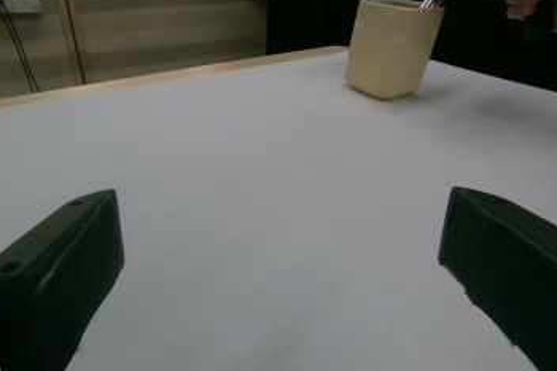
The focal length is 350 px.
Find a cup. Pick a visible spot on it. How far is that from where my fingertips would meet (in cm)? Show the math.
Where the fingertips would meet: pixel (276, 203), depth ≈ 11.4 cm
Cup: pixel (395, 31), depth ≈ 39.5 cm
Forward = object depth - fingertip depth = 39.5 - 11.4 = 28.1 cm
Right of the fingertips ≈ 16.1 cm
Down from the fingertips ≈ -17.9 cm
Straight-line distance = √(forward² + right² + down²) = √(28.1² + 16.1² + (-17.9)²) = 37.0 cm
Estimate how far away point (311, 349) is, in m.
0.166
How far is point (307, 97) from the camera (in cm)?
44.0
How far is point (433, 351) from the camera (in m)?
0.168
